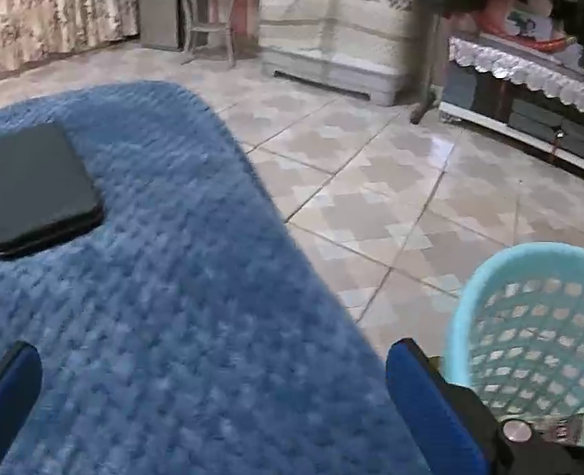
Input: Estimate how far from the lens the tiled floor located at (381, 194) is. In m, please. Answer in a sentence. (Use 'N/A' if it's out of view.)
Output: It's roughly 1.289 m from the lens.
